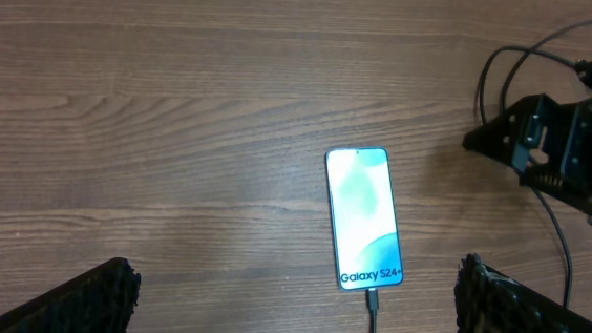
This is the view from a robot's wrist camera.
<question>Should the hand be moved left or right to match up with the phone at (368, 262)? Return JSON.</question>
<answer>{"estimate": "right"}</answer>
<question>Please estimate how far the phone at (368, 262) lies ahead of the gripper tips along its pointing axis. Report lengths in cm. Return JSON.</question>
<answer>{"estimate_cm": 21.9}</answer>
